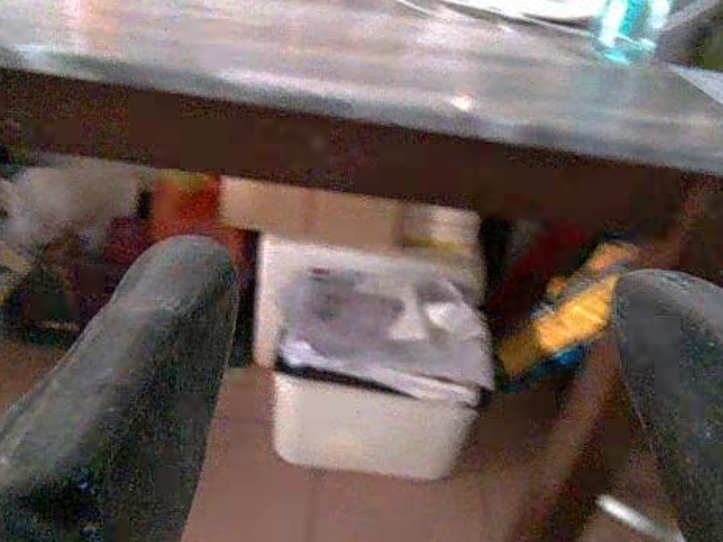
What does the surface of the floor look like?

It is reddish-brown with faint lines, like tiles.

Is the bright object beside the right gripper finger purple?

No, it's mostly yellow-orange.

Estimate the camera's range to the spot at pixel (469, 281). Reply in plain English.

Roughly 1059 mm from the viewpoint.

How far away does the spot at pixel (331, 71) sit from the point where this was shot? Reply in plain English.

482 mm or so.

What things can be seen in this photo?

A tabletop, a white container, papers or plastic, boxes, a yellow object, a tiled floor and two dark gripper fingers.

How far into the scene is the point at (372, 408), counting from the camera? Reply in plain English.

I'd say 938 mm.

